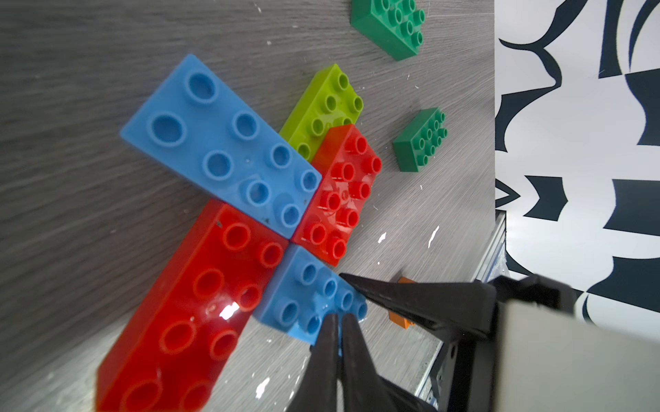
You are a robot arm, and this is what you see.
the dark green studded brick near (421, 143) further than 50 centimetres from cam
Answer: Nope
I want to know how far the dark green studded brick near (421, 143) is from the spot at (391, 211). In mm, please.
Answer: The distance is about 65 millimetres.
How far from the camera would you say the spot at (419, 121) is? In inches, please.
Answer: 9 inches from the camera.
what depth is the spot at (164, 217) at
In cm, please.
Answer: 10 centimetres or so.
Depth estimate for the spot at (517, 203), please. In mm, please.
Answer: Somewhere near 548 millimetres.
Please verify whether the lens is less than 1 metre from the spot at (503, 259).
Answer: Yep
